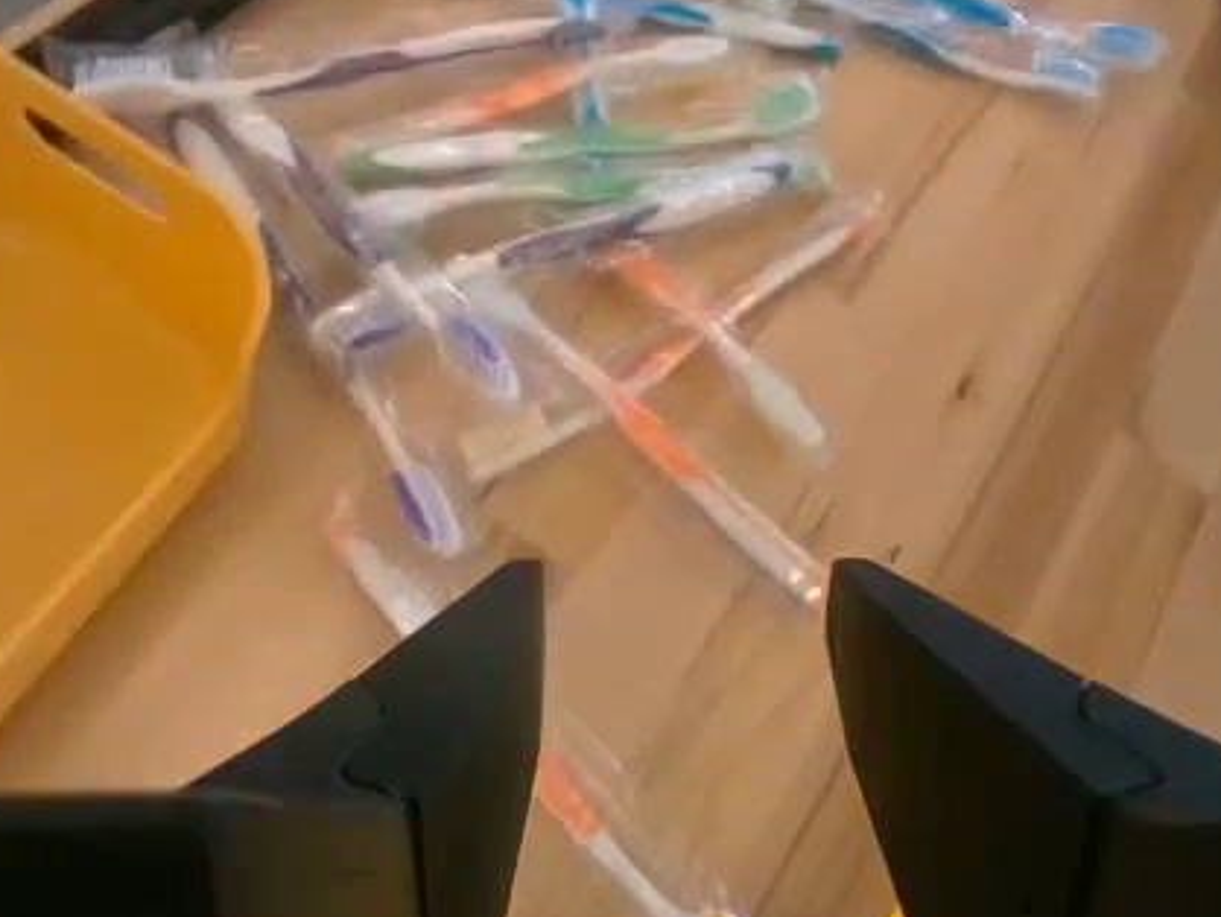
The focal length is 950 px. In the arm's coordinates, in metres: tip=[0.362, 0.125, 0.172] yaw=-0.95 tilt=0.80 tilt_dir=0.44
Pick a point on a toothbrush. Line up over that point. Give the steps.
Toothbrush: pixel (749, 530)
Going straight down, the gripper lands at: (538, 750)
Offset right in the image ≈ 0.067 m
Offset up in the image ≈ 0.070 m
Image right, in the arm's axes = (cos(yaw), sin(yaw)) = (cos(-0.95), sin(-0.95)) = (0.582, -0.813)
Image up, in the arm's axes = (-sin(yaw), cos(yaw)) = (0.813, 0.582)
Move = offset right × image right + offset up × image up = 0.067 × (0.582, -0.813) + 0.070 × (0.813, 0.582) = (0.096, -0.014) m
Target = tip + move = (0.362, 0.125) + (0.096, -0.014) = (0.458, 0.111) m
Distance to move = √(0.096² + (-0.014)²) = 0.097 m
Lined up before the move (within 0.02 m)? 0.097 ≥ 0.02, so no
